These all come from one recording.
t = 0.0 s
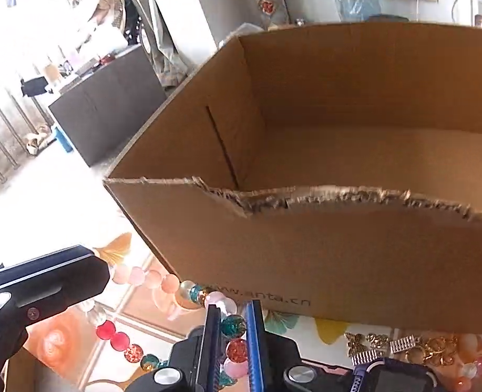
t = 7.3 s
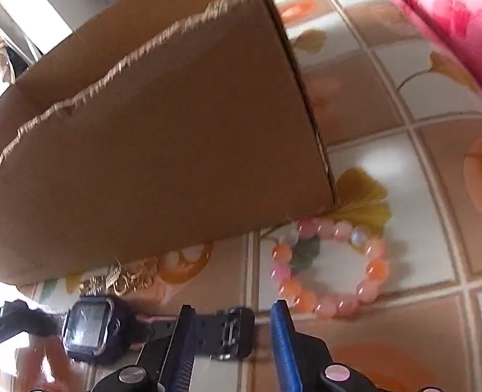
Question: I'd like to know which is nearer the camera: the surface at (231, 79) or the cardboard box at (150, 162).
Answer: surface at (231, 79)

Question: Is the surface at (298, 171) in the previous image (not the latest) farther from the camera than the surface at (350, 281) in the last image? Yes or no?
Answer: Yes.

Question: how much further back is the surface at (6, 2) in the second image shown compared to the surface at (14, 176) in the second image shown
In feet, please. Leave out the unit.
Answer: 4

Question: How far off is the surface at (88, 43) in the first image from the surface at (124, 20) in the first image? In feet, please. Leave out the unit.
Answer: 1

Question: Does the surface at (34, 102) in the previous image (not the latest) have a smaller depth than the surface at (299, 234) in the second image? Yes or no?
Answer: No.

